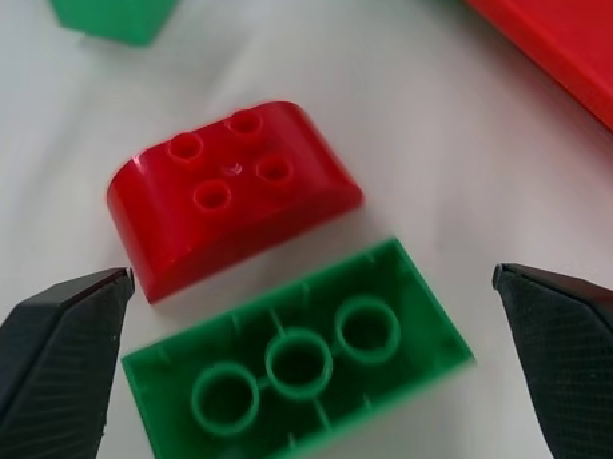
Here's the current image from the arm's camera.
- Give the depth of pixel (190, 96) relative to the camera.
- Close to 0.169 m.
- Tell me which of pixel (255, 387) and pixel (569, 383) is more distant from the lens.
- I think pixel (255, 387).
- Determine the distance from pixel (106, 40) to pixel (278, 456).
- My estimate is 0.151 m.
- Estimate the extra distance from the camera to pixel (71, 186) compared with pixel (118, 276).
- Pixel (71, 186) is 0.059 m farther back.
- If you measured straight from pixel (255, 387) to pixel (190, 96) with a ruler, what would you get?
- Roughly 0.103 m in a straight line.
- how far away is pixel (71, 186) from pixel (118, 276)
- Estimated: 0.072 m.
